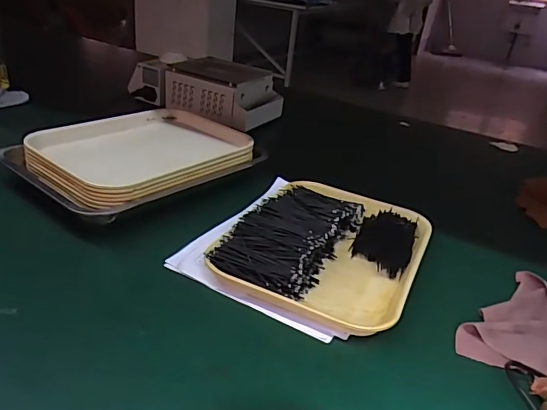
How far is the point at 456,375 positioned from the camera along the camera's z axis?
0.44m

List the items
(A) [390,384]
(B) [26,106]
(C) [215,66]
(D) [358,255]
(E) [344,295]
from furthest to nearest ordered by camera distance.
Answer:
(C) [215,66]
(B) [26,106]
(D) [358,255]
(E) [344,295]
(A) [390,384]

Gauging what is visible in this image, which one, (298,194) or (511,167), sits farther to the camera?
(511,167)

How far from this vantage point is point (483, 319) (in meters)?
0.51

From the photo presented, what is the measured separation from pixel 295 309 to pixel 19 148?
445 millimetres

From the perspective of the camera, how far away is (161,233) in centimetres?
60.3

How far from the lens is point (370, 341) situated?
1.517ft

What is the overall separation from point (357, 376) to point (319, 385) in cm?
4.0

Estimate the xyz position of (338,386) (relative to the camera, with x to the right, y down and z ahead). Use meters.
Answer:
(0.058, 0.164, 0.415)

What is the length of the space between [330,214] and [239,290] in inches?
6.58

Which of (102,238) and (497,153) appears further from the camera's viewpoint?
(497,153)

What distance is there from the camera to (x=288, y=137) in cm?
133.1

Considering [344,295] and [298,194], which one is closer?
[344,295]

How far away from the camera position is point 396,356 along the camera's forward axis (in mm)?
450

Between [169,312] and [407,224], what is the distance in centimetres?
35.3

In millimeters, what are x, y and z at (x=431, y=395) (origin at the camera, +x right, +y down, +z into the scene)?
(143, 173, 419)

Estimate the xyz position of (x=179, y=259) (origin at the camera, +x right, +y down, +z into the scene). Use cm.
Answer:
(-10.8, 6.3, 53.1)

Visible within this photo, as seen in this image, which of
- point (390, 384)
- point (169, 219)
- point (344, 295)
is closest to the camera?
point (390, 384)

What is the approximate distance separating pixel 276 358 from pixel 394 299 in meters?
0.16

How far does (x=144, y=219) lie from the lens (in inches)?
25.33

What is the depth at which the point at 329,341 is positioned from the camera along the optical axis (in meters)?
0.45

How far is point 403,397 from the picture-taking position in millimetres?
414

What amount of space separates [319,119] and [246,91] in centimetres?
50.1
